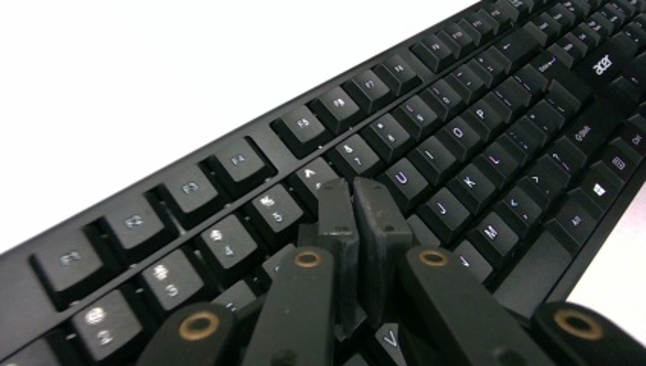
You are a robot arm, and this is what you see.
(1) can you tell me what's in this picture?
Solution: a black gripper with its jaws nearly closed is over a black computer keyboard on a white surface.
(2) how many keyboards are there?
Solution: just one
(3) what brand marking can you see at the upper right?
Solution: it says acer in light lettering.
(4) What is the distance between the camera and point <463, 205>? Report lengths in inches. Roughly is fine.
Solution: 5 in
